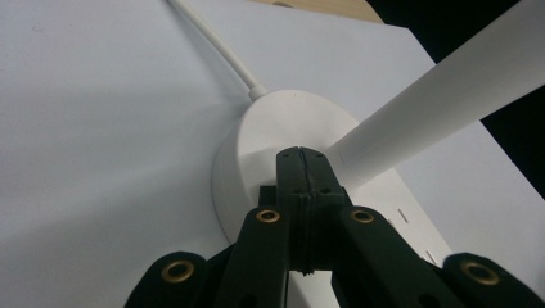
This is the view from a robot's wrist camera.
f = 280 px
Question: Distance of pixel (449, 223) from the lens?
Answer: Approx. 22.3 cm.

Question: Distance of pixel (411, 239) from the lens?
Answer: Approx. 13.7 cm.

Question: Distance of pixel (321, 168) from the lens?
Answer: Approx. 9.0 cm.

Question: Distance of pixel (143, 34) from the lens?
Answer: Approx. 15.4 cm.

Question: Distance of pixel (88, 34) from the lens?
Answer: Approx. 13.6 cm.

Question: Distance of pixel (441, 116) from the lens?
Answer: Approx. 8.8 cm.

